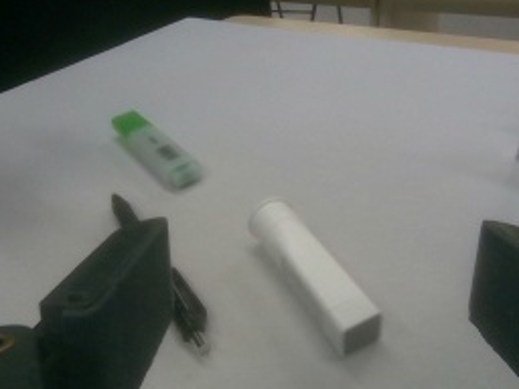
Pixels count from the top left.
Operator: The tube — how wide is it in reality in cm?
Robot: 2.5
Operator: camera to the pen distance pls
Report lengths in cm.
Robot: 21.1
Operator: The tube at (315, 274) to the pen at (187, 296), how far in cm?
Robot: 6.3
